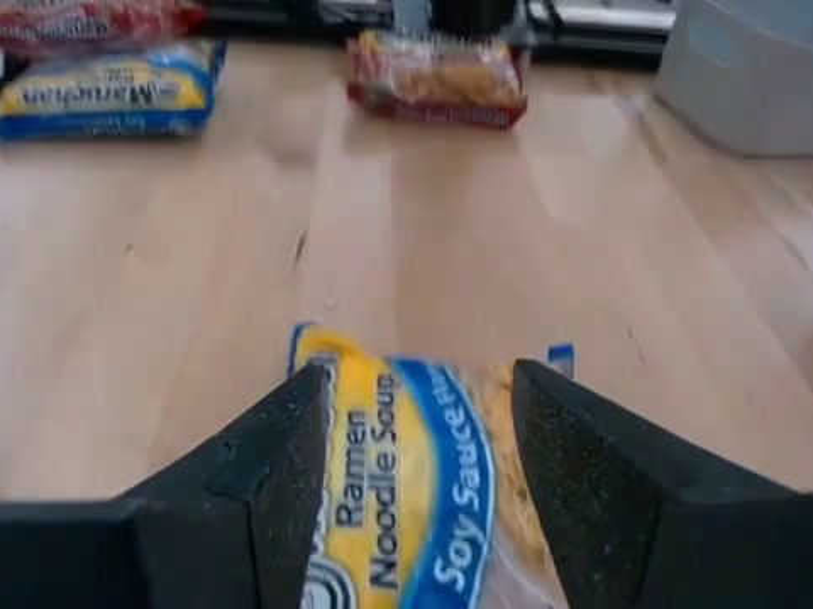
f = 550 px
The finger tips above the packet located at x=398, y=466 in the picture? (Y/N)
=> Y
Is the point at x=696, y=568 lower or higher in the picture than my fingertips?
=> lower
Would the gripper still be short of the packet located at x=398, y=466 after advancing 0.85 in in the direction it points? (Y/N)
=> Y
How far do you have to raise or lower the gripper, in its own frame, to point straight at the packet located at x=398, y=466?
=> 2.0 in down
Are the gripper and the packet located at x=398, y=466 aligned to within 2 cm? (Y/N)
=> N
